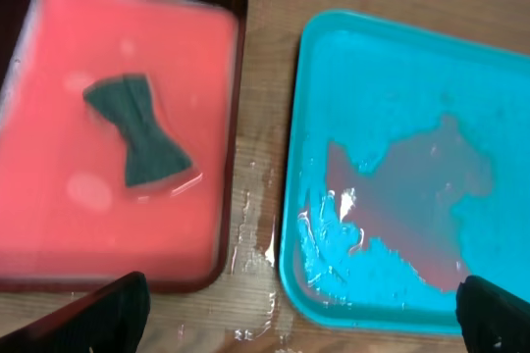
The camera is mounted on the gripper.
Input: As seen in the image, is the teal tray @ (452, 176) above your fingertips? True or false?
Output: True.
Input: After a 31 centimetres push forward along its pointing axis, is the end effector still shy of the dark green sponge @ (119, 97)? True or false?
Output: false
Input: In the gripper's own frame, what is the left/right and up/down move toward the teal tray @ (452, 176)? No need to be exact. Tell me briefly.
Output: Shift 15 centimetres right and 7 centimetres down.
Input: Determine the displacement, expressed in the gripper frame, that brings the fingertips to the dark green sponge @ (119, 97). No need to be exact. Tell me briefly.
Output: Move 14 centimetres left, 2 centimetres up and 17 centimetres forward.
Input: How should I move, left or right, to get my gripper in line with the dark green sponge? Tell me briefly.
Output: Easy: left.
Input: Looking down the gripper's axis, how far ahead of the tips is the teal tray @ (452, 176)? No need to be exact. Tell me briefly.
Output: About 22 centimetres along the axis.
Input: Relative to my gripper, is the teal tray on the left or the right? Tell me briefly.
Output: Should be right.
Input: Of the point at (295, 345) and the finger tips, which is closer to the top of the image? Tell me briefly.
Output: The finger tips are nearer the top of the image than the point at (295, 345).
